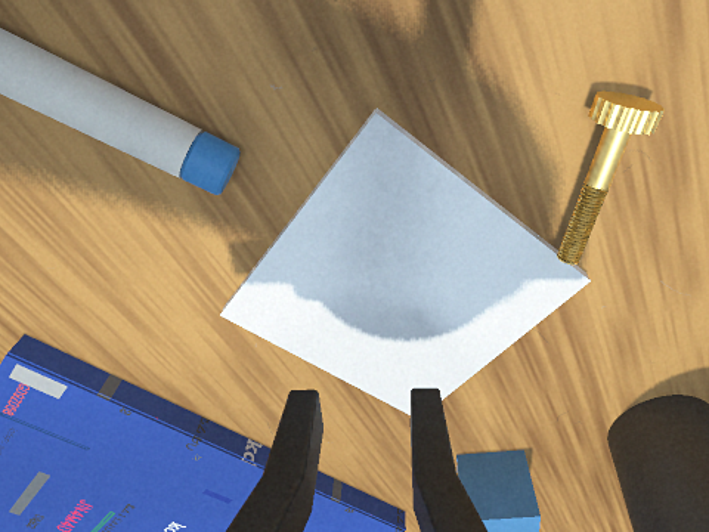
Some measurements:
From where the camera is, is the tile @ 401,272 the more distant one compared to the cube @ 501,489? (Y/N)
=> N
Camera distance of the surface at 624,262, in millimetres? Leave out the unit.
=> 176
depth of the bolt @ 613,142
(Unit: millimetres) Leave out the unit.
=> 138
How far is the book @ 111,460 from me, looking through this camera, in millimetres? Leave out the unit.
=> 242
Need to know the nearer one: the surface at 480,362 or the surface at 406,136.
=> surface at 406,136
Would you say the surface at 528,238 or the marker @ 74,96 is farther from the camera?
=> surface at 528,238
